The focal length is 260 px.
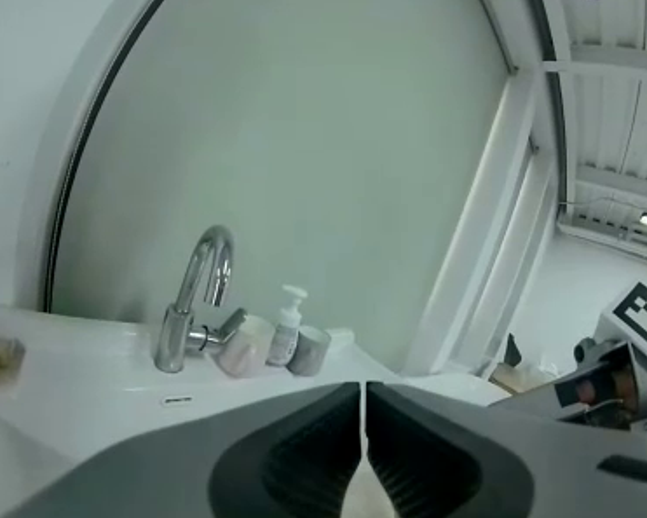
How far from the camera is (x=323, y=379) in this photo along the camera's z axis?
0.574m

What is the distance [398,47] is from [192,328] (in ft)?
3.318

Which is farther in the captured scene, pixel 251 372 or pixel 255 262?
pixel 255 262

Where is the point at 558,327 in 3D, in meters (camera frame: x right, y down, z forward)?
(3.376, 1.013, 2.864)

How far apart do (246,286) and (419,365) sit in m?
1.183

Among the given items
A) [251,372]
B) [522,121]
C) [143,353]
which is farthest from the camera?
[522,121]

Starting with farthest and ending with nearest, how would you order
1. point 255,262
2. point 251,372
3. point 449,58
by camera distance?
point 449,58 > point 255,262 > point 251,372

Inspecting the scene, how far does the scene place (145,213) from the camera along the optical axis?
48.7 centimetres

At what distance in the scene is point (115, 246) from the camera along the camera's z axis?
0.466 meters

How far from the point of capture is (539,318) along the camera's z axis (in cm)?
305.1

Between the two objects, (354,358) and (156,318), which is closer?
(156,318)

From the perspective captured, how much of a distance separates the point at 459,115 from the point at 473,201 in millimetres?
525

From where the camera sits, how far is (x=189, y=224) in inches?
21.56

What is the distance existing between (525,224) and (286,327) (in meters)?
2.483

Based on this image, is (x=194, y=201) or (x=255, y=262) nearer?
(x=194, y=201)

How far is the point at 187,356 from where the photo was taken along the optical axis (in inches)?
17.35

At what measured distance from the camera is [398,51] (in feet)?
2.417

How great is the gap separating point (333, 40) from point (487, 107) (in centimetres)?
119.5

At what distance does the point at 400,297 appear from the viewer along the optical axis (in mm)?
1204

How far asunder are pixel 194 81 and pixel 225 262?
0.427m

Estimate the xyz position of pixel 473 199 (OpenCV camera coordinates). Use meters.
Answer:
(0.886, -0.358, 1.387)

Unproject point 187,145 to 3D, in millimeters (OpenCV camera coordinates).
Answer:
(-284, -231, 496)

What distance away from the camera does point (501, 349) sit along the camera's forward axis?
260.0 centimetres
